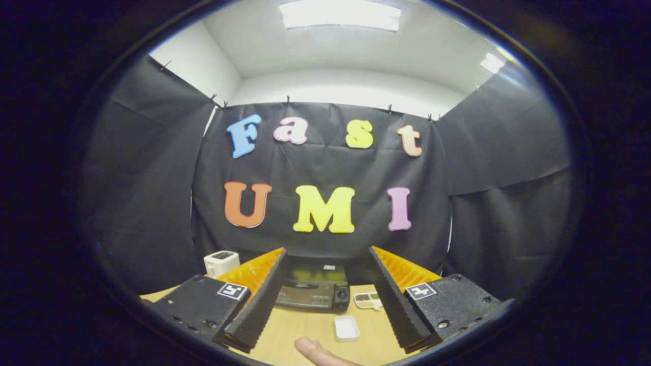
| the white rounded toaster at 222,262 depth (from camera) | 57.0 cm. |
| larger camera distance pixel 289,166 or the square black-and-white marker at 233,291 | Pixel 289,166. |
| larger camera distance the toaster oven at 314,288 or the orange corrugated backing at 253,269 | The toaster oven. |
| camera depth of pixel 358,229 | 91.9 cm. |
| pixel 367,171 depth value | 101.4 cm. |
